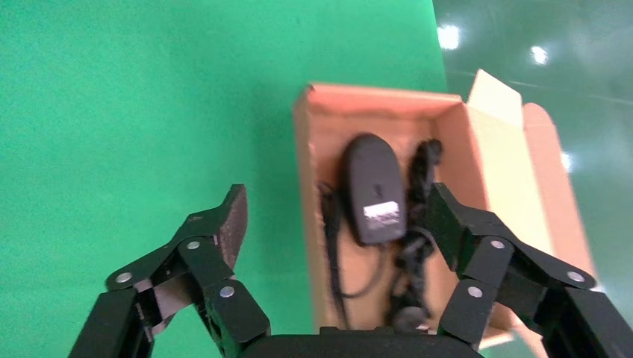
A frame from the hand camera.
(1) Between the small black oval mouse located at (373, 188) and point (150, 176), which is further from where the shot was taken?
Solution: The small black oval mouse located at (373, 188).
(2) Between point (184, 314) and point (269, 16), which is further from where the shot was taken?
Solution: Point (269, 16).
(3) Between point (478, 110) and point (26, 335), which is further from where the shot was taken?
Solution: Point (478, 110).
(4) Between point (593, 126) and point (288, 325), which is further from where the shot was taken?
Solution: Point (593, 126).
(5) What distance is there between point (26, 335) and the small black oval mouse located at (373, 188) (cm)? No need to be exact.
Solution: Approximately 28 cm.
